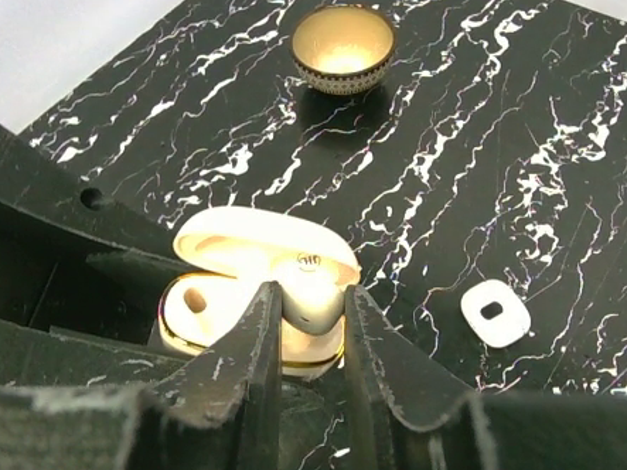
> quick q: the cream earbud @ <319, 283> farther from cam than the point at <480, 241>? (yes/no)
no
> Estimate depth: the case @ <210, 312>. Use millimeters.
155 millimeters
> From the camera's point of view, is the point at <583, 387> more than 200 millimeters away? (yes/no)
yes
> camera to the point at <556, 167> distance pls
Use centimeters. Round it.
54 centimeters
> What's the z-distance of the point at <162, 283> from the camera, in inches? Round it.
7 inches
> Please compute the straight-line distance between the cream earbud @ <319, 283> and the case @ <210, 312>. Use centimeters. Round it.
3 centimeters
